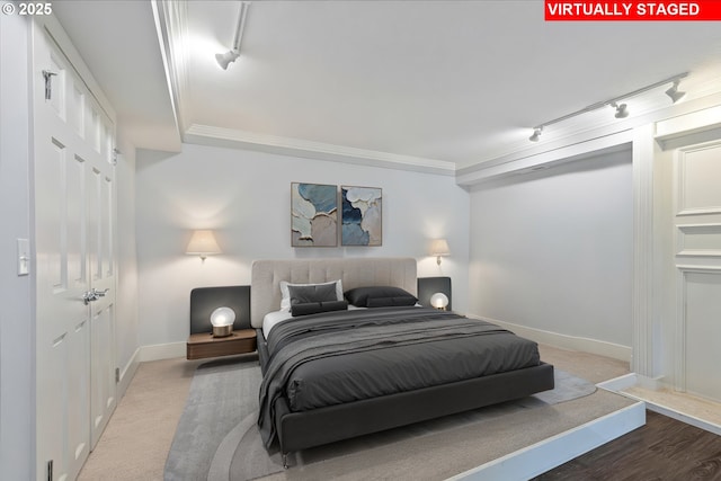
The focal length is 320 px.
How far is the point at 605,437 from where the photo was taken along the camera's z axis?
226cm

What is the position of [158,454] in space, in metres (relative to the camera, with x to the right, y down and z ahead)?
(-1.26, 1.33, 2.01)

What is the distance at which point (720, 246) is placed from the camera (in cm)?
271

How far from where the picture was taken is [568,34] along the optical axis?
2053 millimetres

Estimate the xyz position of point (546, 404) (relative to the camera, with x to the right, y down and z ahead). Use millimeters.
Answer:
(1490, 1314, 2582)

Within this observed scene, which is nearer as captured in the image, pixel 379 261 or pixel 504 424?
pixel 504 424

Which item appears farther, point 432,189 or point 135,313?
point 432,189

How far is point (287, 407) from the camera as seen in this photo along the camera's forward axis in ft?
6.30

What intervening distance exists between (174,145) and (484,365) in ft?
12.1

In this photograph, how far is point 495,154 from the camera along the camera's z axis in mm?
4660

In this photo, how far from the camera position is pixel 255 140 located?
389cm

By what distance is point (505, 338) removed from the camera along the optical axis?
264 centimetres

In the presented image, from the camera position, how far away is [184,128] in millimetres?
3428

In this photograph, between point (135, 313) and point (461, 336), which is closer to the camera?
point (461, 336)

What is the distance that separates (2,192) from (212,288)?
2703 millimetres

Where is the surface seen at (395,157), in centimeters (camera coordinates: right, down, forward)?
(52, -123, 475)

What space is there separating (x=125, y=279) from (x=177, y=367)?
106 centimetres

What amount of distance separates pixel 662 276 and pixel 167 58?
4.37 metres

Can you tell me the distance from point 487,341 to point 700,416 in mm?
1739

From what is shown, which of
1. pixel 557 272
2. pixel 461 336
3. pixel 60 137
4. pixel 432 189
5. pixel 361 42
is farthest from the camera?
pixel 432 189

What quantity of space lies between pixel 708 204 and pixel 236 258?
4703mm

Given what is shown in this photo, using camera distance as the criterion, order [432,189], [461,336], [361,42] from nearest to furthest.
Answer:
[361,42] < [461,336] < [432,189]

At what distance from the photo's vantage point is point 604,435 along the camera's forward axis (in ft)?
7.42
